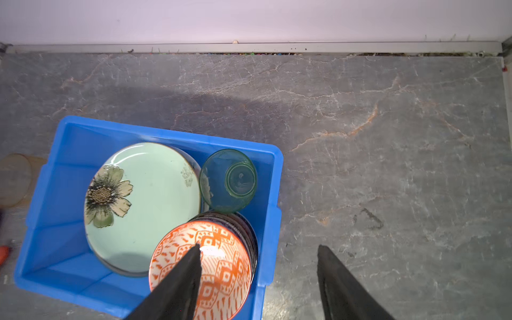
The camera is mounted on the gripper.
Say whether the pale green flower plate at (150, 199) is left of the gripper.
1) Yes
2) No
1

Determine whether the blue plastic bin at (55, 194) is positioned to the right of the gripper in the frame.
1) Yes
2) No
2

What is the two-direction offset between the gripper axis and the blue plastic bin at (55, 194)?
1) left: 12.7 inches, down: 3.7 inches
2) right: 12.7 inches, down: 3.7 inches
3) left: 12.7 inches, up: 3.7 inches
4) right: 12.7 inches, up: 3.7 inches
1

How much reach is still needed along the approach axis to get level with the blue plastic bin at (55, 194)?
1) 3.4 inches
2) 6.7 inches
2

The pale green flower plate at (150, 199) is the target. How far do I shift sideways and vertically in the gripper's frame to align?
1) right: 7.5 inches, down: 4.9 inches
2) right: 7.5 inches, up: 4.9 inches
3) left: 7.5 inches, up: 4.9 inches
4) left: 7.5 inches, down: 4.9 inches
4

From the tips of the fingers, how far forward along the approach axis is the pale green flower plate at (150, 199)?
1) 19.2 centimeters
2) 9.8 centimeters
1

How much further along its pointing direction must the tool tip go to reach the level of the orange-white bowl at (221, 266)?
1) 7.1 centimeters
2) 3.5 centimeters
1

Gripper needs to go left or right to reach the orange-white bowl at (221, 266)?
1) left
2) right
1

